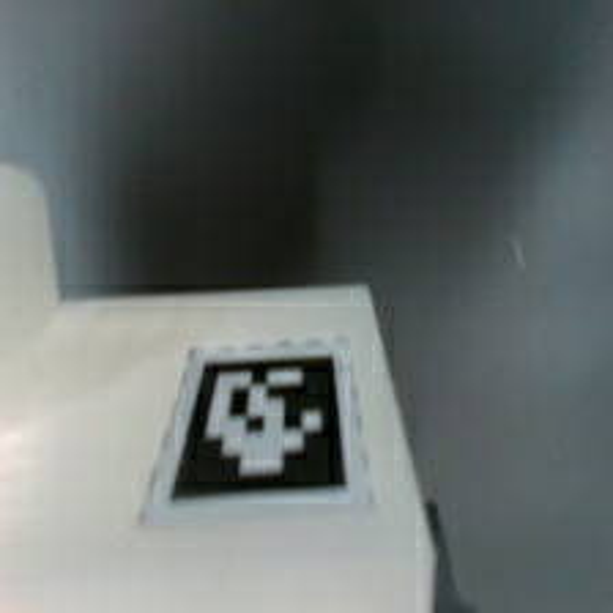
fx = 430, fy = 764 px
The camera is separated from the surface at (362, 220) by 107 mm.
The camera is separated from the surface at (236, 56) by 98 mm.
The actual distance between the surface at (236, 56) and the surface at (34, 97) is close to 47 mm.
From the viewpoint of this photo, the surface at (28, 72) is 99 mm away.
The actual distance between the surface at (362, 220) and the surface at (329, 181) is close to 10 mm.
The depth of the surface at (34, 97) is 100 mm.
